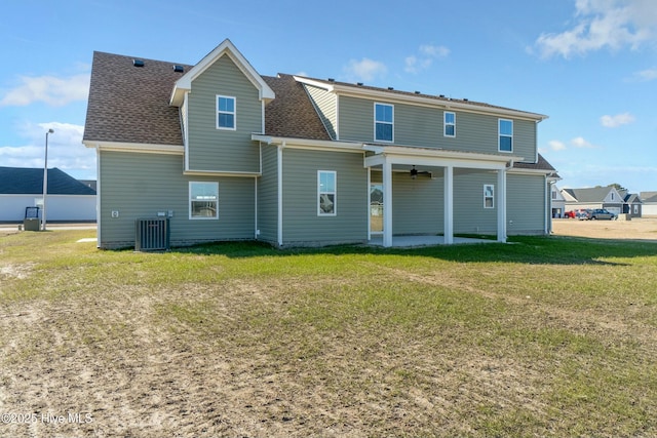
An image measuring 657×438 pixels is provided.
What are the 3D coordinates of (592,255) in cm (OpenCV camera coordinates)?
(779, 109, 1236)

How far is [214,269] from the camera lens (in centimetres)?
970

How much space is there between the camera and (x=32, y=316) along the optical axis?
587cm

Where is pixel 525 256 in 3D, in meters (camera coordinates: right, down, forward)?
(5.63, 1.09, 12.01)

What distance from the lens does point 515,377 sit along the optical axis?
3.91m

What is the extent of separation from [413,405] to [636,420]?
164 centimetres

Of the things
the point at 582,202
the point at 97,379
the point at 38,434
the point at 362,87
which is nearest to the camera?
the point at 38,434

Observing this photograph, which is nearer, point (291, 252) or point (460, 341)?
point (460, 341)

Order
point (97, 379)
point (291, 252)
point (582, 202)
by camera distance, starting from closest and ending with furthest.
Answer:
point (97, 379) → point (291, 252) → point (582, 202)

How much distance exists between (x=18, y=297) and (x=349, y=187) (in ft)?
32.1

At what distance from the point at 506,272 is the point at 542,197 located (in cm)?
1349

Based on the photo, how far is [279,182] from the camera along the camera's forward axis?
1324cm

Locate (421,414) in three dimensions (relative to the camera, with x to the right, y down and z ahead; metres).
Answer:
(0.71, 1.50, 3.21)

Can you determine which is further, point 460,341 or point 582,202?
point 582,202

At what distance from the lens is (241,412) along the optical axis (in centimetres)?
324

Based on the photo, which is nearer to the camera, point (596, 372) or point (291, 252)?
point (596, 372)

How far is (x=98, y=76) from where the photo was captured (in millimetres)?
16312

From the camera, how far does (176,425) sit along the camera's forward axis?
3.04m

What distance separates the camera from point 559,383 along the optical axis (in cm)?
378

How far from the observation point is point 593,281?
8.41 meters

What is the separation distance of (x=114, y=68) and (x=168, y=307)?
1456cm

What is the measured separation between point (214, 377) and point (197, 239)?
11.4m

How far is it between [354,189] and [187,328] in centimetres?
987
